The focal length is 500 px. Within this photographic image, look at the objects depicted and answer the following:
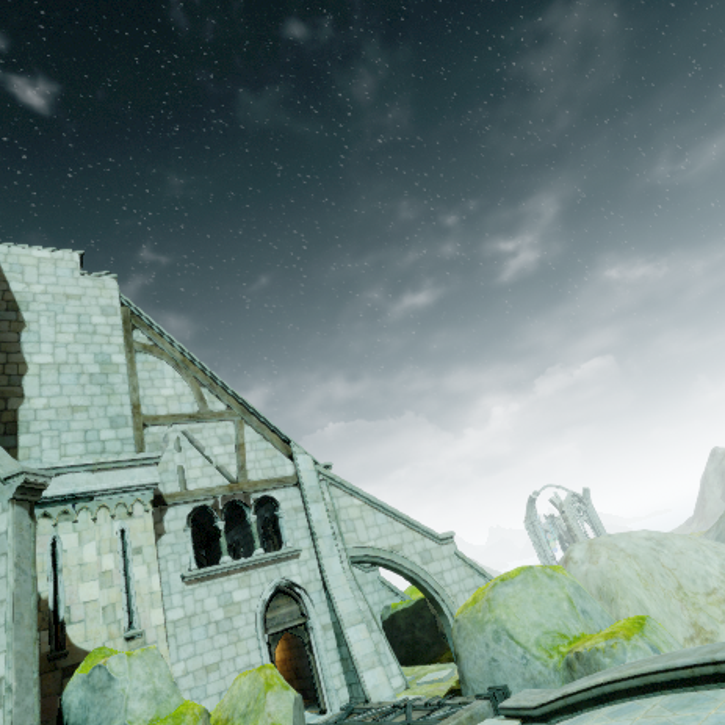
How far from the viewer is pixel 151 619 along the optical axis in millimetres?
11190

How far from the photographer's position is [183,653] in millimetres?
12046

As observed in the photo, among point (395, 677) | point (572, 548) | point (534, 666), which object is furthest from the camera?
point (572, 548)

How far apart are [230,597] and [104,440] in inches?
209

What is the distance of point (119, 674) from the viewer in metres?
8.12

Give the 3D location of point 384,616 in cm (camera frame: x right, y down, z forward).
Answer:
(77, 999, 2014)

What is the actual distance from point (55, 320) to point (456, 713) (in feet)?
44.5

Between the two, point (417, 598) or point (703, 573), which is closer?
point (417, 598)

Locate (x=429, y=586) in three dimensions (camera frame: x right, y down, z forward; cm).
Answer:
(211, 728, 1668)

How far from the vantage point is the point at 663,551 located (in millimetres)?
40276

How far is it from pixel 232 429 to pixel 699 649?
40.2 feet

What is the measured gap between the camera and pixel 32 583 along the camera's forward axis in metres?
7.72

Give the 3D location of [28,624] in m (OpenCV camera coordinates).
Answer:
(-5.10, 3.98, 7.44)

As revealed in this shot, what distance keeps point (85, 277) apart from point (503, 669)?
14943 millimetres

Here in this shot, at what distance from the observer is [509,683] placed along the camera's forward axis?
409 inches

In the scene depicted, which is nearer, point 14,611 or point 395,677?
point 14,611

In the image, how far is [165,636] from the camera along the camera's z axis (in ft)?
36.7

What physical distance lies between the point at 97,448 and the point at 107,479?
1.20m

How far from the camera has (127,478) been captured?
1211 centimetres

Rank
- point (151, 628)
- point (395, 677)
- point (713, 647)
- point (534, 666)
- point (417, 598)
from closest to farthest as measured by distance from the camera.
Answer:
1. point (713, 647)
2. point (534, 666)
3. point (151, 628)
4. point (395, 677)
5. point (417, 598)

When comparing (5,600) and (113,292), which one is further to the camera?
(113,292)

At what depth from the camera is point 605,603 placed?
128ft

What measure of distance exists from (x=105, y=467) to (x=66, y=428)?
5.61ft
